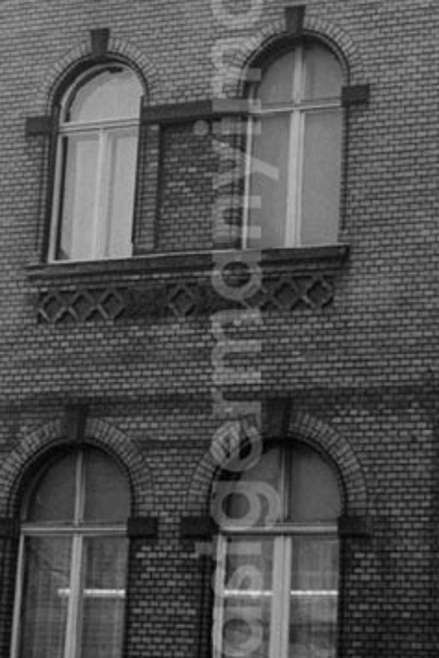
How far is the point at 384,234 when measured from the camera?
16.7 meters

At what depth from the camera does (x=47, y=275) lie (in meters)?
18.0

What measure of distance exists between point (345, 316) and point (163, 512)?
8.13ft

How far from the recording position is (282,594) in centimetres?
1658

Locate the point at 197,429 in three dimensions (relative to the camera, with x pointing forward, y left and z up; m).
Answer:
(17.05, 0.21, -0.93)

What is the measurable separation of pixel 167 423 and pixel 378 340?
7.15 ft

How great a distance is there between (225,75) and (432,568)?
517 cm

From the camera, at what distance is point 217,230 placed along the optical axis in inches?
683

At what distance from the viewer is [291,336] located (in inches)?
664

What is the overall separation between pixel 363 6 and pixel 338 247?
2435mm

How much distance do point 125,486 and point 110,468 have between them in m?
0.25

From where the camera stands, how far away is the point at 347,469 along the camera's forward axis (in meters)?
16.4

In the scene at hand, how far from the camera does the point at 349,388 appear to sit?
16.6 meters

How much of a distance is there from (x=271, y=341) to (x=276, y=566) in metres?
2.04

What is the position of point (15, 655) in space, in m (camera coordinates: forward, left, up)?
(17.55, 1.93, -3.08)

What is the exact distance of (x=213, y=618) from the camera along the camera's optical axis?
16741 mm

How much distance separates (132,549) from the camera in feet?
56.2

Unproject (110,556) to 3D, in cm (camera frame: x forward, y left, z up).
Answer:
(1738, 103, -214)
